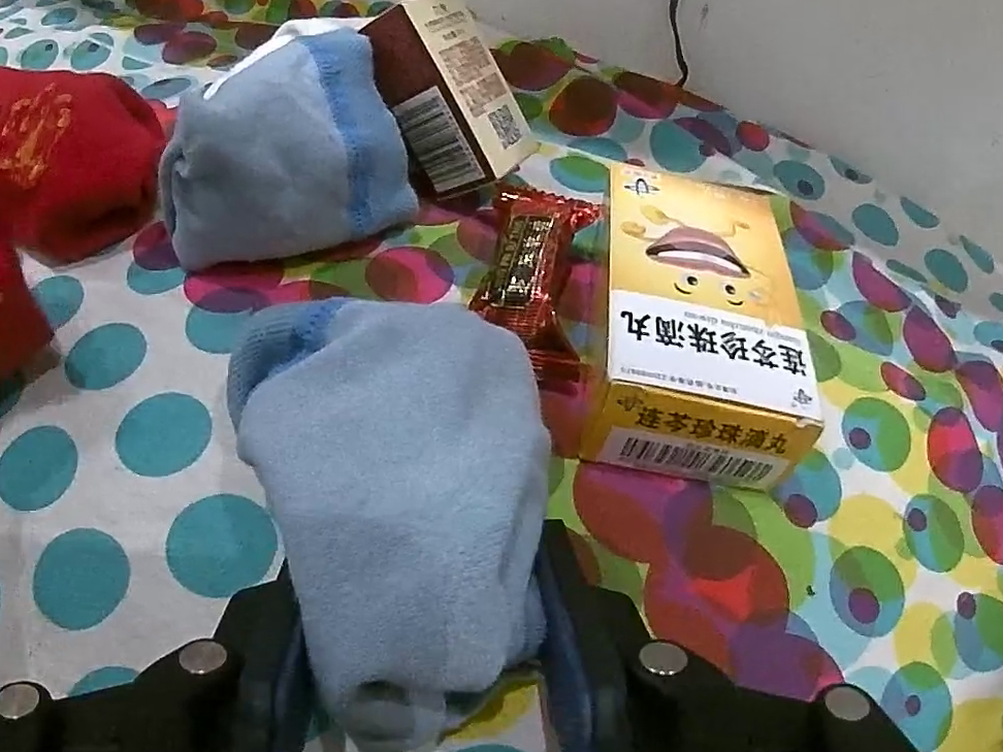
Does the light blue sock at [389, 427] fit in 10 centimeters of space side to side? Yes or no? Yes
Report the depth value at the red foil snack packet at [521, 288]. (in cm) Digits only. 15.1
